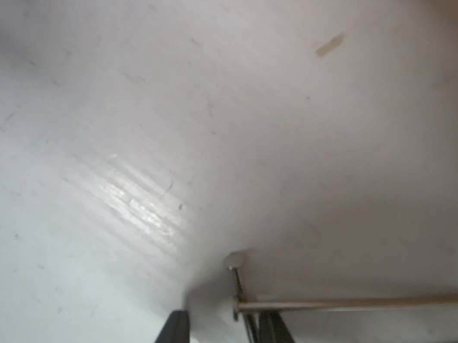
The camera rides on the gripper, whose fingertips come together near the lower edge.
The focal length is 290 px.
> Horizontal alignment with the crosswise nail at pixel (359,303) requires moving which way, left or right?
Right
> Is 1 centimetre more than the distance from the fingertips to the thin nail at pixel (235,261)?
No
